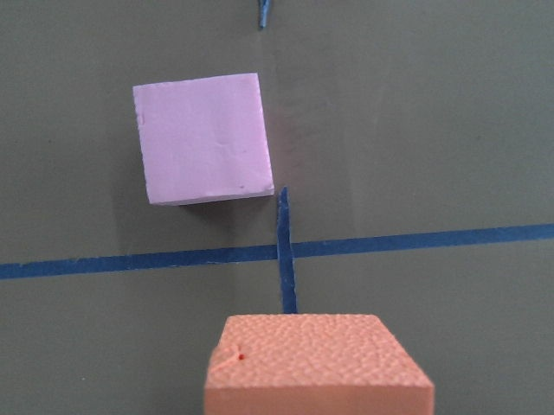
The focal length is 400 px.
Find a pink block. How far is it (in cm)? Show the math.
Location: (201, 125)
Opposite edges: (141, 148), (264, 132)
Size in pixels = sqrt((264 - 141)^2 + (148 - 132)^2) = 124 px
Physical size: about 6.1 cm
Distance from the camera = focal length * physical size / size in pixels = 400 * 6.1 / 124 = 19.7 cm
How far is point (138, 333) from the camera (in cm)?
25.4
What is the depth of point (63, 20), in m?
0.256
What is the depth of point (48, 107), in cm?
25.5
